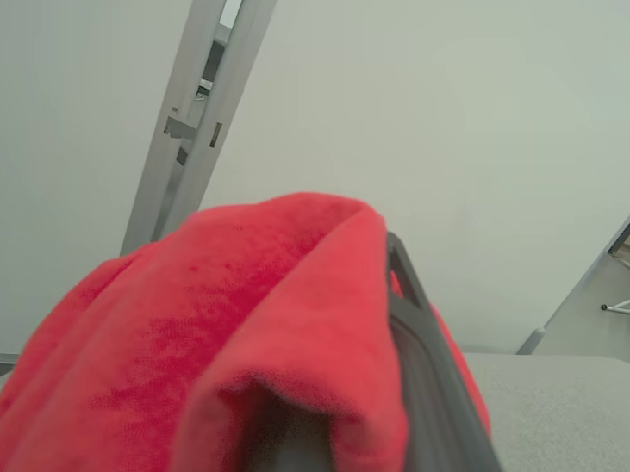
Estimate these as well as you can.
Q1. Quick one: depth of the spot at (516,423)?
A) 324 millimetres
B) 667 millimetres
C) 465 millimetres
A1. C)

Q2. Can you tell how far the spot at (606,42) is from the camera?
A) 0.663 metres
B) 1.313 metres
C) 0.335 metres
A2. A)

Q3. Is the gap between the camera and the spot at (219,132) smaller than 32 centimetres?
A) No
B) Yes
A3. A)

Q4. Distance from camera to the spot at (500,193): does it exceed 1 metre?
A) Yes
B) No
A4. B)

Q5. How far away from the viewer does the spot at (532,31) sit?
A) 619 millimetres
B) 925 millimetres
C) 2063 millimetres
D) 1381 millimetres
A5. A)

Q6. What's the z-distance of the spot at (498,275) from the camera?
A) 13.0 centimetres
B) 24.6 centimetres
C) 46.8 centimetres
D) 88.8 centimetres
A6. D)

